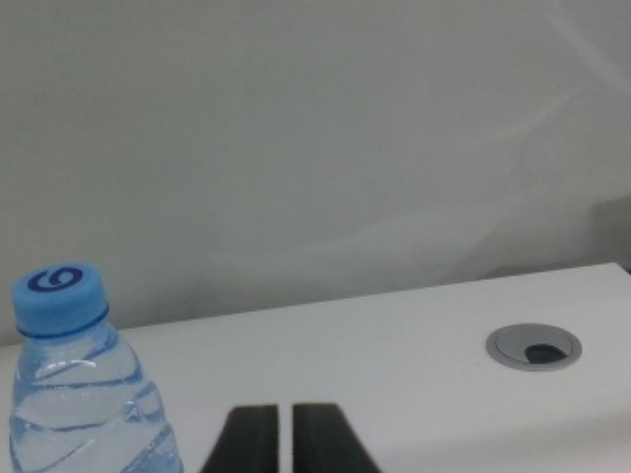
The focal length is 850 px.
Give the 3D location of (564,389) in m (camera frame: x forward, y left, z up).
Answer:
(0.494, -0.140, -0.087)

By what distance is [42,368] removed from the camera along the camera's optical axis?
0.277 metres

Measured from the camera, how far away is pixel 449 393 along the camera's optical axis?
50.2 centimetres

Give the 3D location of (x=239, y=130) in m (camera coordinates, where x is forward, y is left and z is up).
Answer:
(0.581, 0.052, 0.073)

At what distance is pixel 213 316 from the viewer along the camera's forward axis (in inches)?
25.00

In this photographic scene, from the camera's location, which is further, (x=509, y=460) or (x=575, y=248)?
(x=575, y=248)

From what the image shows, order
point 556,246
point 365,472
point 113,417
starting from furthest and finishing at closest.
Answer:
point 556,246 → point 113,417 → point 365,472

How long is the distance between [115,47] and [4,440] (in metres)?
0.253

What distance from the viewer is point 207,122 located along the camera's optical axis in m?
0.574

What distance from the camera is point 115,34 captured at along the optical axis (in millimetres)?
535

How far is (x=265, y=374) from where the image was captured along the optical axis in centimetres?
54.2

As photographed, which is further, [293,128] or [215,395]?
[293,128]

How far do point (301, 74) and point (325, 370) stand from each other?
199mm

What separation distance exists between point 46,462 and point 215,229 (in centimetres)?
33.8

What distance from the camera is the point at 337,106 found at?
591 millimetres

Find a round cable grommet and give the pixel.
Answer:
(534, 346)

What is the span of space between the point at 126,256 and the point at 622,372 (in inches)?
13.03

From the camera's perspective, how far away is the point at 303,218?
0.619 metres
